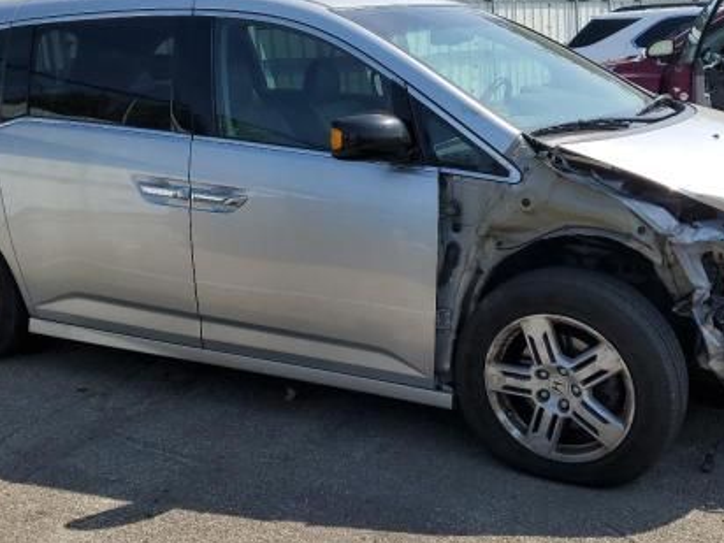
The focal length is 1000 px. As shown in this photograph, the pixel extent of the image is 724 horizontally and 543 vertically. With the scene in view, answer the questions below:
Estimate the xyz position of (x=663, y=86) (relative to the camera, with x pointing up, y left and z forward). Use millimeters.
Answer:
(1528, -2497, 8227)

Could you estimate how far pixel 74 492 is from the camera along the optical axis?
3.77m

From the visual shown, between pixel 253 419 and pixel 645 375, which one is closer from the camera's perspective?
pixel 645 375

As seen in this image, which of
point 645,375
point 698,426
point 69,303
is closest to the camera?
point 645,375

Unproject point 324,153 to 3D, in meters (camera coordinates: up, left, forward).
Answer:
(0.46, 0.15, 3.91)

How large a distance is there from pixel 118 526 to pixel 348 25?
207 centimetres

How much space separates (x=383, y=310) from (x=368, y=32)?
1.10 meters

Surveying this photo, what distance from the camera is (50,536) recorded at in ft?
11.3

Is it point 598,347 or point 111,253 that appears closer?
point 598,347

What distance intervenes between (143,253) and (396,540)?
1.78m

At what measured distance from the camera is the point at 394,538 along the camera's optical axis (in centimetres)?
330

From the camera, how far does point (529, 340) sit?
140 inches

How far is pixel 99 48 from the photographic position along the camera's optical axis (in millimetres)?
4598

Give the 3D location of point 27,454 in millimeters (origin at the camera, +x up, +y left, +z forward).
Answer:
(-743, 1363, 4135)

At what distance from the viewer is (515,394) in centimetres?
364

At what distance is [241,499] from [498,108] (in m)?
1.73

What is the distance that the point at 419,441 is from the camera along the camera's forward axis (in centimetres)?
401

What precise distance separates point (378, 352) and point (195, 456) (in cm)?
84

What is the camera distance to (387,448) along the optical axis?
3.98 m

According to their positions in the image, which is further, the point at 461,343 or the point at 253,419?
the point at 253,419

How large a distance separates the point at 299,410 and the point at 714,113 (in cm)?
231

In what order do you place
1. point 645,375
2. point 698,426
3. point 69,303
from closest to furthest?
point 645,375
point 698,426
point 69,303

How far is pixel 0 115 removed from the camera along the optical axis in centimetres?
487
